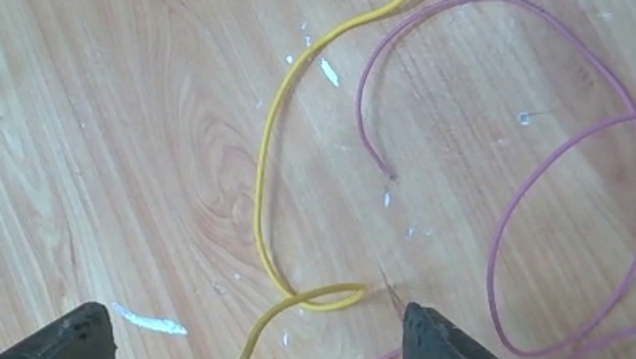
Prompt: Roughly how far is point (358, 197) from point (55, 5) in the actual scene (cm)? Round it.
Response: 14 cm

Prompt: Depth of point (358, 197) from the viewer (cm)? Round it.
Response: 19 cm

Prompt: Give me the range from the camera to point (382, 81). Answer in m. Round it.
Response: 0.19 m

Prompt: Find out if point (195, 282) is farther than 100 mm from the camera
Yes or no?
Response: yes

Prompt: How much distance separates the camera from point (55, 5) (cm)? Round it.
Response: 25 cm

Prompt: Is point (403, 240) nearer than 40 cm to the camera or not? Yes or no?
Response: yes

